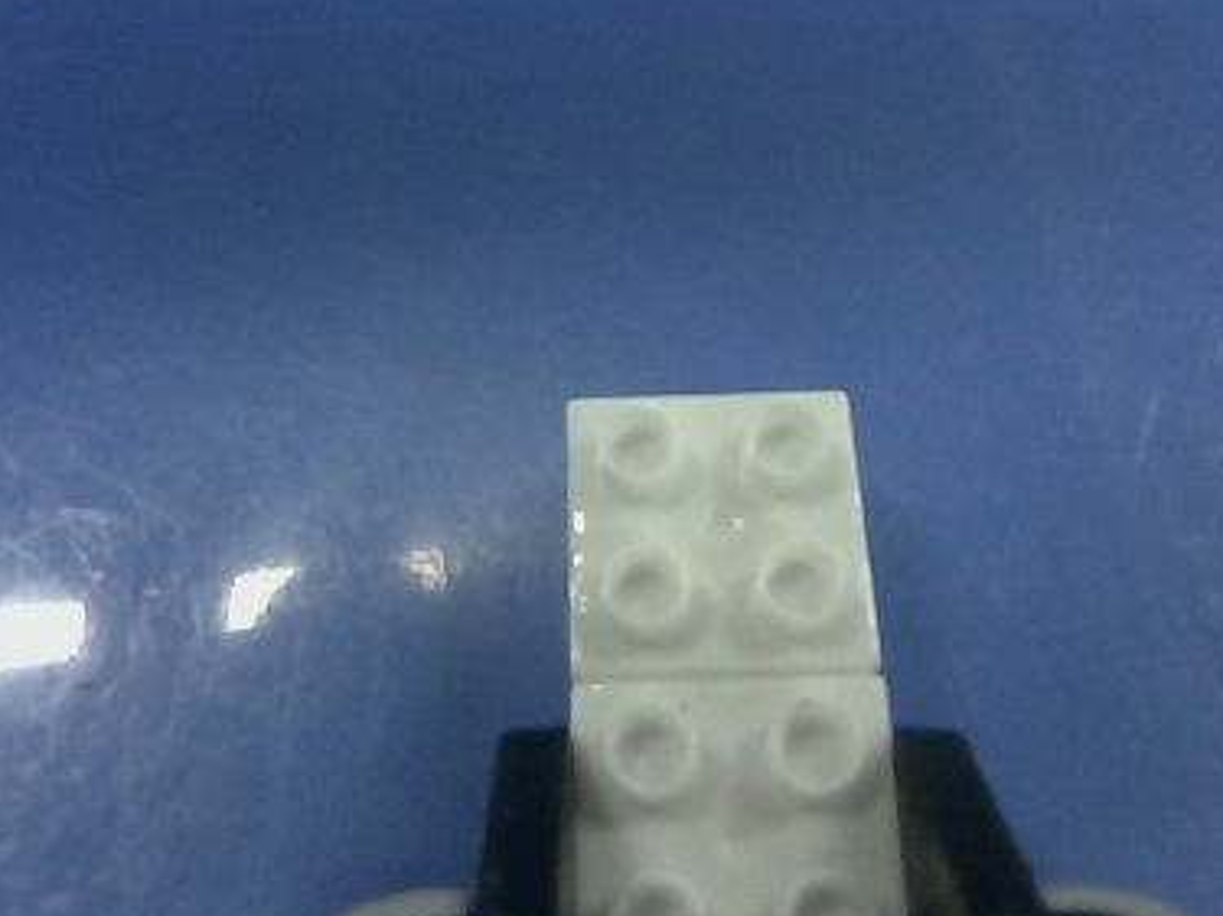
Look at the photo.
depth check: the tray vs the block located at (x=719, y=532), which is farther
The farther one is the tray.
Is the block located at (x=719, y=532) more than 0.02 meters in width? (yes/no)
Yes
